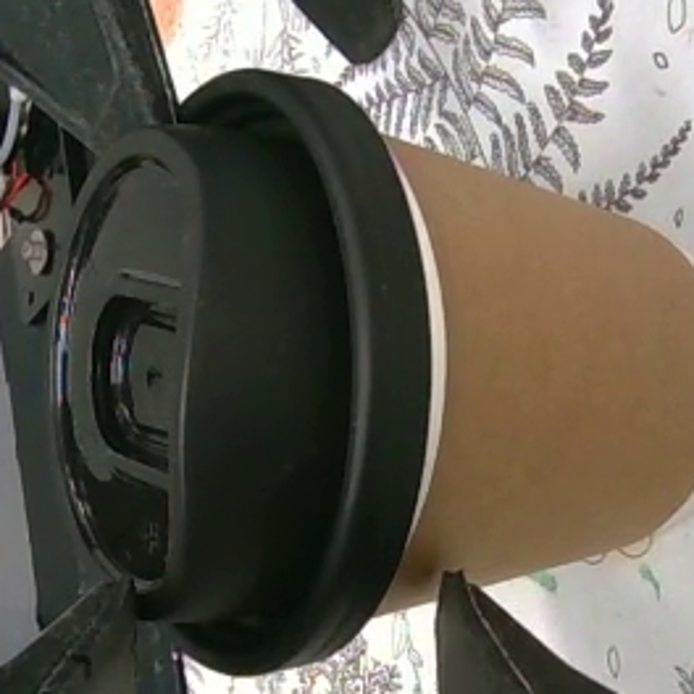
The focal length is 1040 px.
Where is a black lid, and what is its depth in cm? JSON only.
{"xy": [240, 327], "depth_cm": 11.9}
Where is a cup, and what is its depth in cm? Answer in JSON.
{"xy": [369, 366], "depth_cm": 11.8}
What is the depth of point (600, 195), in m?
0.211
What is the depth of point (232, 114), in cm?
14.3
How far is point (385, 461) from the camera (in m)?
0.121
